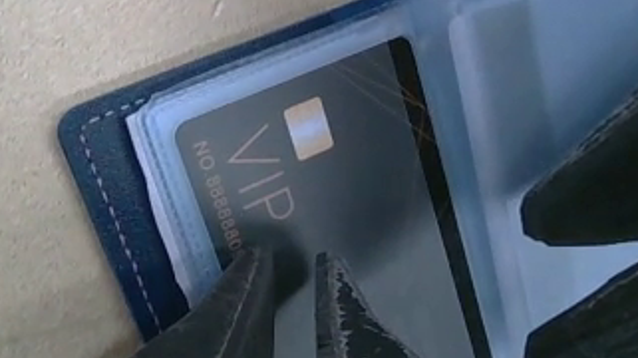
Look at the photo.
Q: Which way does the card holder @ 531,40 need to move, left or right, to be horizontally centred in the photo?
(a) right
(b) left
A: b
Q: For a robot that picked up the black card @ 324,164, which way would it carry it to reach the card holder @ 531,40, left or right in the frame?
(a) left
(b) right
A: b
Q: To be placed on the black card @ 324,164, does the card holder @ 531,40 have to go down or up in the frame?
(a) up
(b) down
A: b
